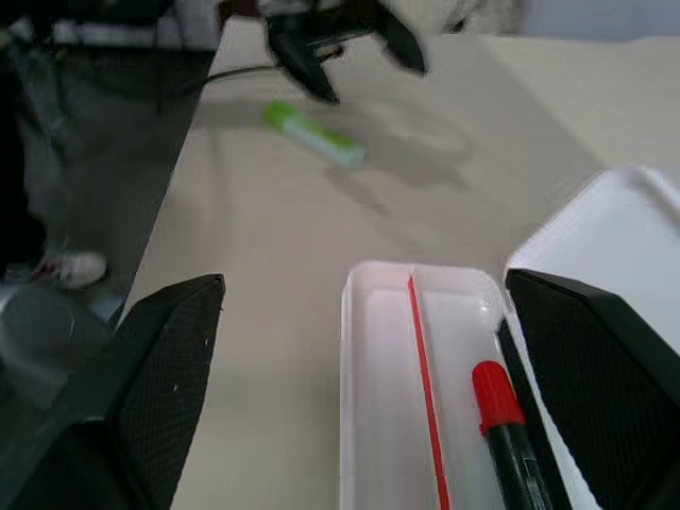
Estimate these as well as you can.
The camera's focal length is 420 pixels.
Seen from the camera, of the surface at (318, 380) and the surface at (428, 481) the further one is the surface at (318, 380).
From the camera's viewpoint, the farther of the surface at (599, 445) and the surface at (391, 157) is the surface at (391, 157).
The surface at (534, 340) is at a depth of 9.0 cm.
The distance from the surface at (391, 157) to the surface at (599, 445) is 33.0 cm.
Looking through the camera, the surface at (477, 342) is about 23.5 cm away.
